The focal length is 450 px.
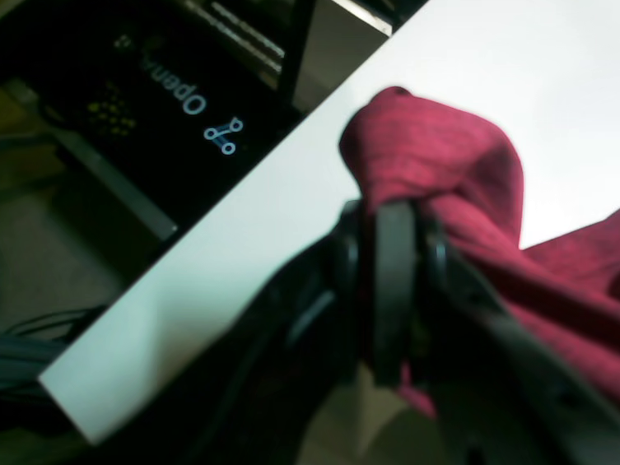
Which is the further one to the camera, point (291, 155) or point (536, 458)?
point (291, 155)

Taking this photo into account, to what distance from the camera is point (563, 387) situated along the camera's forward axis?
0.056 meters

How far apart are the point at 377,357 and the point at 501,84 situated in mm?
182

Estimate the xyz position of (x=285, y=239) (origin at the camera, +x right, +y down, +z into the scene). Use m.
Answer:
(-0.010, 0.003, 0.213)

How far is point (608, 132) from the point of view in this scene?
200mm

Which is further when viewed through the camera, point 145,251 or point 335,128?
point 145,251

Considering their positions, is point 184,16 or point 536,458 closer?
point 536,458

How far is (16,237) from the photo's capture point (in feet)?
3.869

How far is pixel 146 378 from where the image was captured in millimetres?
200

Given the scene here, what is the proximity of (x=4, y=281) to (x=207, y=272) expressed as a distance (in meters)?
1.130

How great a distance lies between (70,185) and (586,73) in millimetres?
1234

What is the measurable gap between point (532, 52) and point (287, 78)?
0.490 meters

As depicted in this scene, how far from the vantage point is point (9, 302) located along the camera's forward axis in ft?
3.645

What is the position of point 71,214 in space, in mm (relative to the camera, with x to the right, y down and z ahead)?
(-566, -40, 1179)

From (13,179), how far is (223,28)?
2.493 ft

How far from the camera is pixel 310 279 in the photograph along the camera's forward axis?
3.44 inches

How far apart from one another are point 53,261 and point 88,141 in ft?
1.506

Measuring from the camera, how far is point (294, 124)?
73.1 centimetres

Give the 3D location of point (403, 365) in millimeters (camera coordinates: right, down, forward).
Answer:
(22, 30, 99)

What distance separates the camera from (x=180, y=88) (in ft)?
2.669

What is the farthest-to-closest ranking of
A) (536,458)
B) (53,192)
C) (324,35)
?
(53,192) > (324,35) > (536,458)

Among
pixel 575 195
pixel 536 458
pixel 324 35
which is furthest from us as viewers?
pixel 324 35

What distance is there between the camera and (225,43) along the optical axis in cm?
81.9
